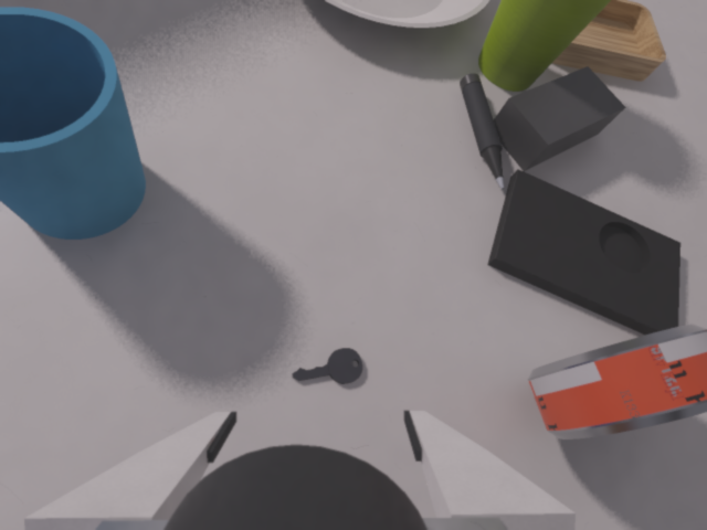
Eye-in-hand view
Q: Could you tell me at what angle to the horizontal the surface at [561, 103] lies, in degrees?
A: about 0°
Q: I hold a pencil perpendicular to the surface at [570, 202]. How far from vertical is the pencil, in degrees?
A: about 0°
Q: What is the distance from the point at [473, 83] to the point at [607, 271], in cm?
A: about 16.3cm
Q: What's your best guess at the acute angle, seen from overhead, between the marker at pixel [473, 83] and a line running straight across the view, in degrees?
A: about 82°
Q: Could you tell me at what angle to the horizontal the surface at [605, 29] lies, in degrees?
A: about 0°
